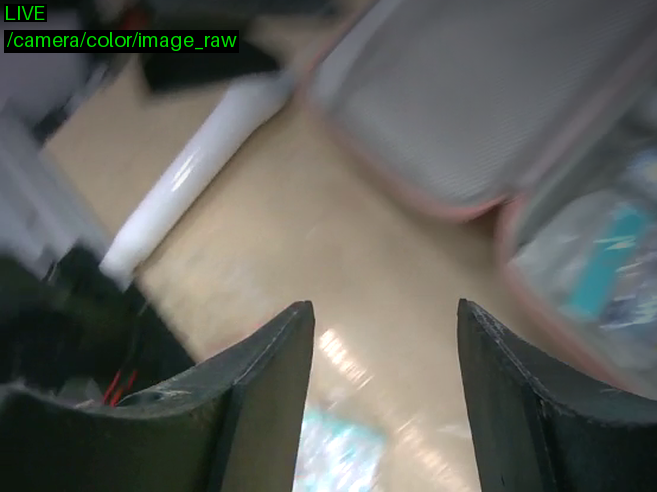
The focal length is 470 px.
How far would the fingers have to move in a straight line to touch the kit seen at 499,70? Around 23 cm.
